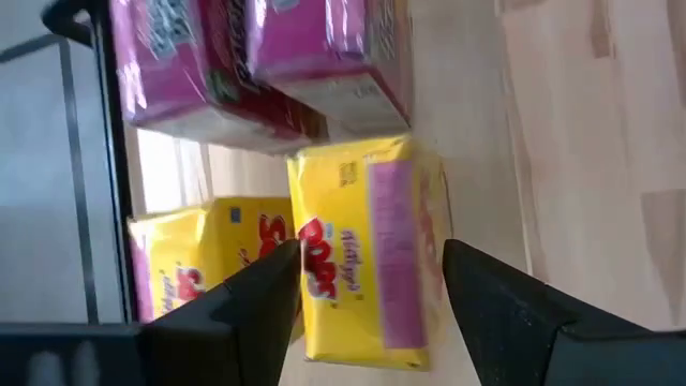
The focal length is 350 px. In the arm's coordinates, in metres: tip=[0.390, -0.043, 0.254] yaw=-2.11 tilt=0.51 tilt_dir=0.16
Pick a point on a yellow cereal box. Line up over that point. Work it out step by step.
Yellow cereal box: pixel (369, 252)
Spot straight below the gripper: (377, 256)
Offset right in the picture ≈ 0.001 m
Offset up in the picture ≈ 0.003 m
Picture right, in the arm's axes = (cos(yaw), sin(yaw)) = (cos(-2.11), sin(-2.11)) = (-0.513, -0.858)
Picture up, in the arm's axes = (-sin(yaw), cos(yaw)) = (0.858, -0.513)
Move = offset right × picture right + offset up × picture up = 0.001 × (-0.513, -0.858) + 0.003 × (0.858, -0.513) = (0.002, -0.002) m
Goal = tip + move = (0.390, -0.043) + (0.002, -0.002) = (0.392, -0.045) m
Distance to move = √(0.002² + (-0.002)²) = 0.003 m
Lined up already (within 0.02 m)? 0.003 < 0.02, so yes
